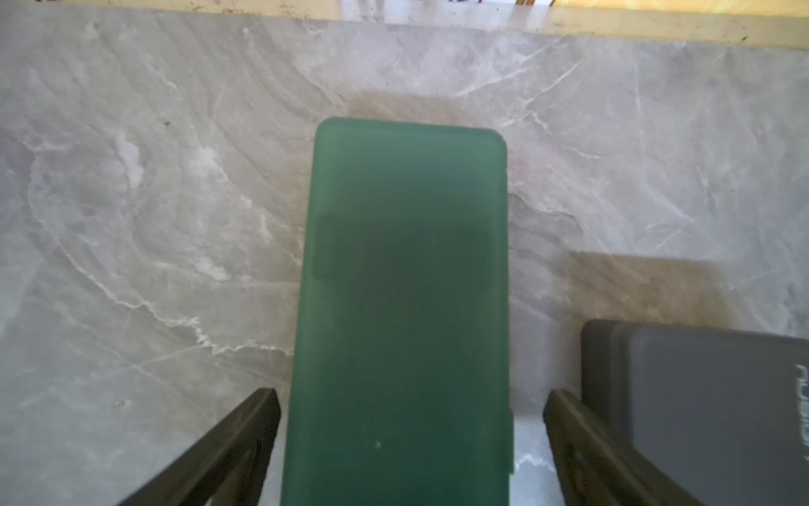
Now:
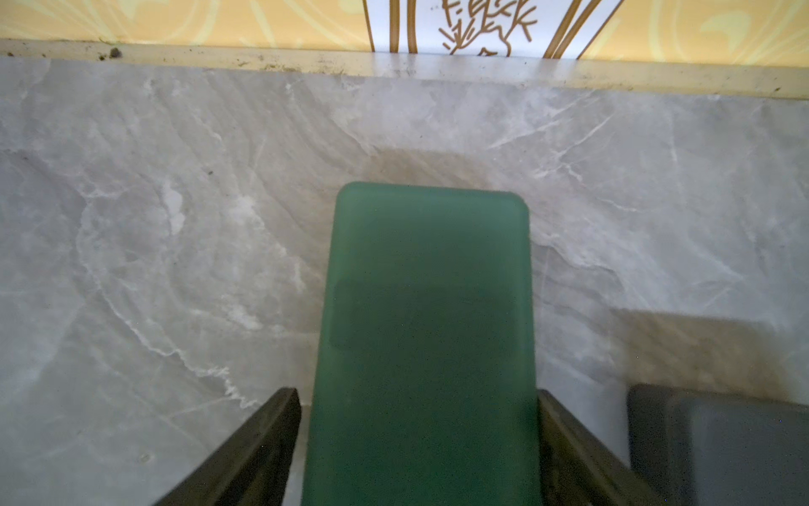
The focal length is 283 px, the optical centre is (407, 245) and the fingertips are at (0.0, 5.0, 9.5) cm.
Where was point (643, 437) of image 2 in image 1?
[591, 366]
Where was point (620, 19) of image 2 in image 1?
out of view
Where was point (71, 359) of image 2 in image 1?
[35, 314]
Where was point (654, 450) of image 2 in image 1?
[599, 375]
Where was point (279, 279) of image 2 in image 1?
[246, 231]
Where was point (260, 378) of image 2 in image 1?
[230, 326]
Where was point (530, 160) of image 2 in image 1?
[497, 108]
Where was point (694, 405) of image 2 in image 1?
[634, 331]
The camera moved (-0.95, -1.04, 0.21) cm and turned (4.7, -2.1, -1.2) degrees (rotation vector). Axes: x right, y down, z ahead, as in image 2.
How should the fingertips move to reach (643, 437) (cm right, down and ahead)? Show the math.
In image 1: (591, 366)
Lens distortion: small, but non-square pixels can throw off triangulation
Depth by eye ≈ 9.9 cm
Right of the camera ≈ 8.3 cm
Down from the camera ≈ 6.3 cm
Offset = (right, down, depth) - fingertips = (8.3, 6.3, 9.9) - (0.0, 5.0, 9.5) = (8.3, 1.3, 0.4) cm
If I closed now, would that point be between the fingertips? no
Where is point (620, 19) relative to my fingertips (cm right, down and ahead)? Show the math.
In image 1: out of view, so can't triangulate
Depth by eye ≈ 14.3 cm
Right of the camera ≈ 10.8 cm
Down from the camera ≈ -10.7 cm
Offset = (right, down, depth) - fingertips = (10.8, -10.7, 14.3) - (0.0, 5.0, 9.5) = (10.8, -15.7, 4.8) cm
If I closed now, would that point be between the fingertips? no
